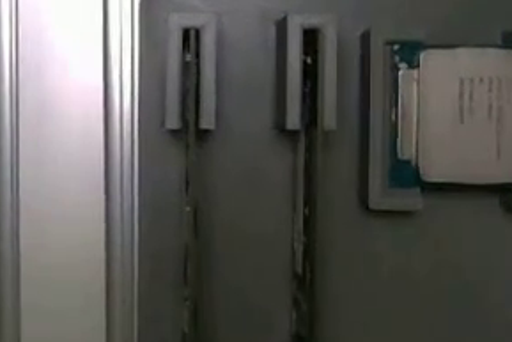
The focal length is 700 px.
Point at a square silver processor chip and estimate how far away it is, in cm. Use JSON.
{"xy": [480, 119], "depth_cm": 21.6}
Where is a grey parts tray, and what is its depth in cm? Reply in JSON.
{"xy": [466, 305], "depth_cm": 23.0}
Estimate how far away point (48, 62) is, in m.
0.239
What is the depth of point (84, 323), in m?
0.240
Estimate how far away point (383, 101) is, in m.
0.221
